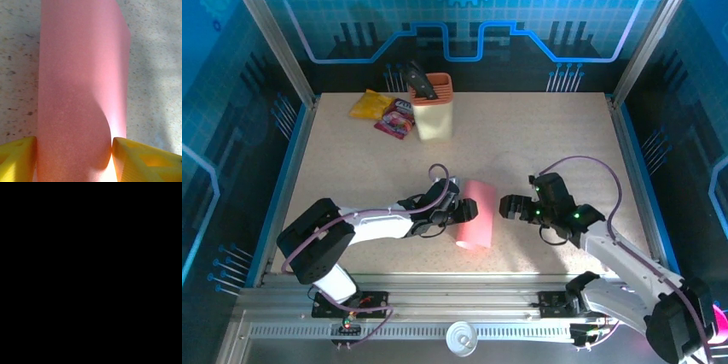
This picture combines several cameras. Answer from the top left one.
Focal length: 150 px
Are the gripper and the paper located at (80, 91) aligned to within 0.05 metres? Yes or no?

yes

